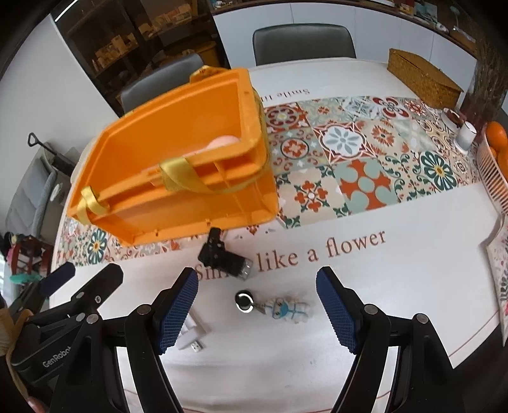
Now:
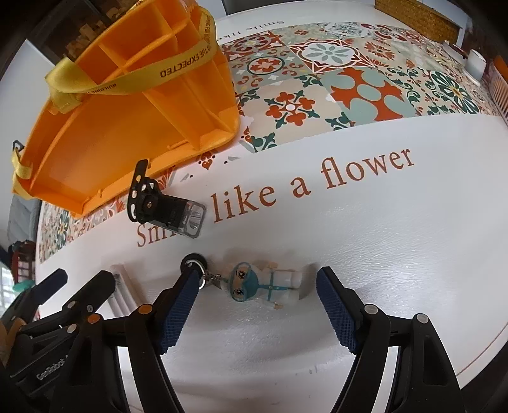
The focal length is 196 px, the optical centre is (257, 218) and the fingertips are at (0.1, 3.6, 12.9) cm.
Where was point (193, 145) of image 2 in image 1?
[247, 219]
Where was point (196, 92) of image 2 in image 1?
[257, 188]
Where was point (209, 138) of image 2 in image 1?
[258, 214]
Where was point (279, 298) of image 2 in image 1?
[297, 318]
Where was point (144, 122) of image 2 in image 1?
[214, 199]
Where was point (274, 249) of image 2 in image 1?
[295, 290]
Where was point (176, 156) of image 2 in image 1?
[233, 223]
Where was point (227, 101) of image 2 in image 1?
[271, 189]
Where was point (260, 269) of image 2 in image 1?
[288, 301]
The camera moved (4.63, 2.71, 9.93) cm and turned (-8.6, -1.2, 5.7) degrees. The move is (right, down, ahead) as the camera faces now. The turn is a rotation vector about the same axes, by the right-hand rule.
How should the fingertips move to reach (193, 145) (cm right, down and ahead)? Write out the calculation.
Same point in image 1: (247, 219)
Lens distortion: too large to triangulate
Depth ≈ 15.4 cm
Right of the camera ≈ -5.5 cm
Down from the camera ≈ -6.3 cm
Offset = (right, down, depth) - fingertips = (-5.5, -6.3, 15.4) - (0.1, 3.6, 12.9) = (-5.6, -9.9, 2.5) cm
Between the fingers? no
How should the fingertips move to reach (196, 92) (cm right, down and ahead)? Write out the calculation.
Same point in image 1: (257, 188)
Lens distortion: too large to triangulate
Depth ≈ 12.0 cm
Right of the camera ≈ -4.6 cm
Down from the camera ≈ -9.5 cm
Offset = (right, down, depth) - fingertips = (-4.6, -9.5, 12.0) - (0.1, 3.6, 12.9) = (-4.7, -13.1, -0.9) cm
Between the fingers? no
